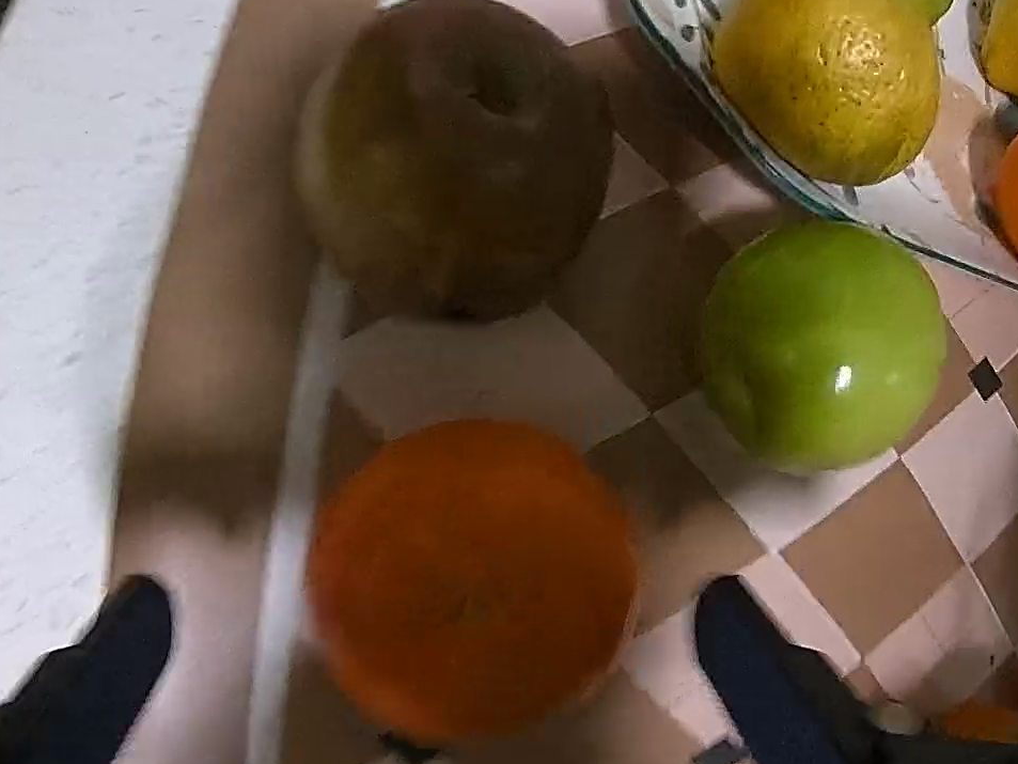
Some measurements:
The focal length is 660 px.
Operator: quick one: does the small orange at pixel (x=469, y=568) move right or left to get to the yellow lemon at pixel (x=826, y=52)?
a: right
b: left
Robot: a
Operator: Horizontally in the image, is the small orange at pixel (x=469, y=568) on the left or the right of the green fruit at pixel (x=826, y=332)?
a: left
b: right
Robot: a
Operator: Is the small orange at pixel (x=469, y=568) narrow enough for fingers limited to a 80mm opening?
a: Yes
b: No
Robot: a
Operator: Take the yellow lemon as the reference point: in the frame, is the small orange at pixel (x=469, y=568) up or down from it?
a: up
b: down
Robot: b
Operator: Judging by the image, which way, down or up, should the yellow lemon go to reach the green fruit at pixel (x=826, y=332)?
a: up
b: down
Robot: b
